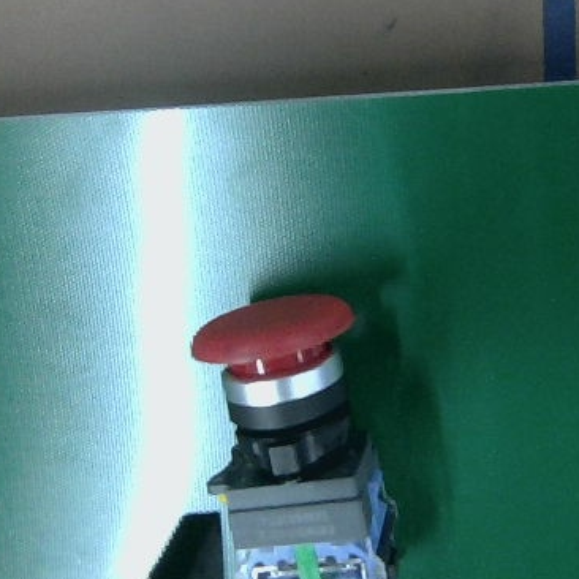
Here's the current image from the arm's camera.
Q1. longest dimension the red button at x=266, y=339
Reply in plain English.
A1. Tip to tip, the red button at x=266, y=339 measures about 0.037 m.

